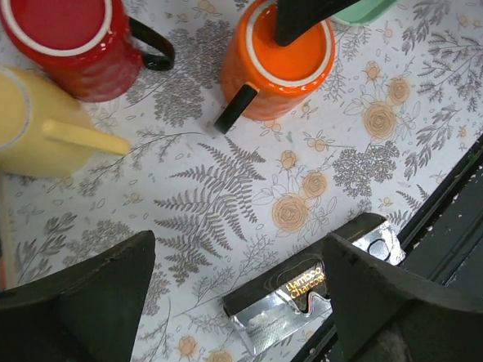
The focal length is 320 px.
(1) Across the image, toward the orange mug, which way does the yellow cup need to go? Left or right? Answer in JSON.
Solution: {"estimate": "right"}
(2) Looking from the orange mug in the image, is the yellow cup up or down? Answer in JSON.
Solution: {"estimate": "down"}
